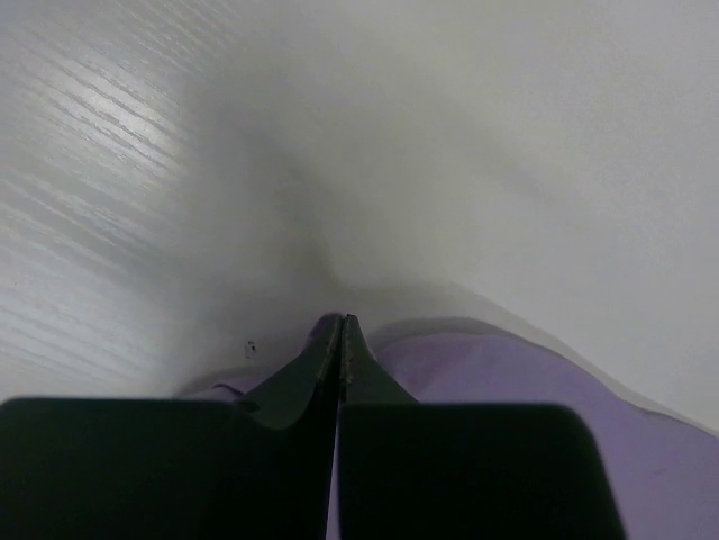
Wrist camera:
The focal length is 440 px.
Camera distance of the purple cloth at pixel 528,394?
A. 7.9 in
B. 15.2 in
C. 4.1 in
A. 7.9 in
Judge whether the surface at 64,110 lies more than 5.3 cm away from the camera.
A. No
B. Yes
B. Yes
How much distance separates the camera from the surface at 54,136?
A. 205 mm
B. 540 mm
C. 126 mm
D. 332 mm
C. 126 mm
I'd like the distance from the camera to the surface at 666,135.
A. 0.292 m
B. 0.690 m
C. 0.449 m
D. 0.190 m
D. 0.190 m
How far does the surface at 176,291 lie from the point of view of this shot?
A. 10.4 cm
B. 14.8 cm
B. 14.8 cm
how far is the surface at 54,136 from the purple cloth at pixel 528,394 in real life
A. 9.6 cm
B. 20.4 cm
B. 20.4 cm
